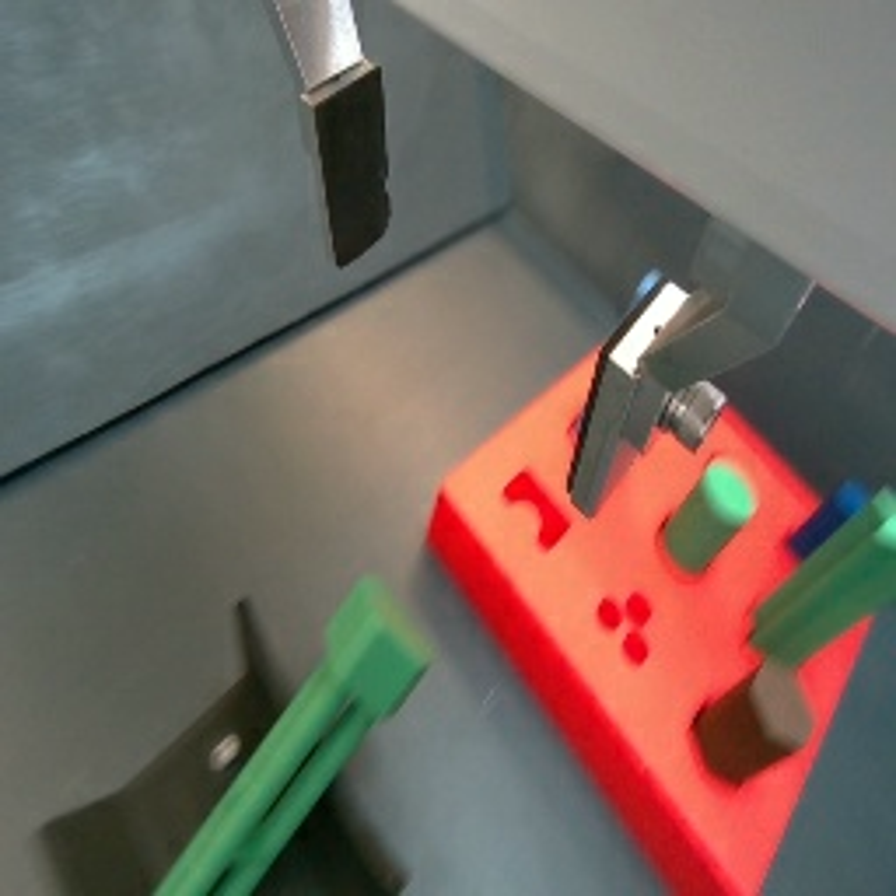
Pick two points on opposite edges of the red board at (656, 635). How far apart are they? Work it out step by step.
Real size ≈ 18.7 cm
Edge pixels: (550, 711), (781, 547)
Size in the image = sqrt((781 - 550)^2 + (711 - 547)^2) = 283 px
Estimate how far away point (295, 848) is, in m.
0.272
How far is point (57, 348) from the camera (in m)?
0.346
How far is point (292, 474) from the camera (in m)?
0.383
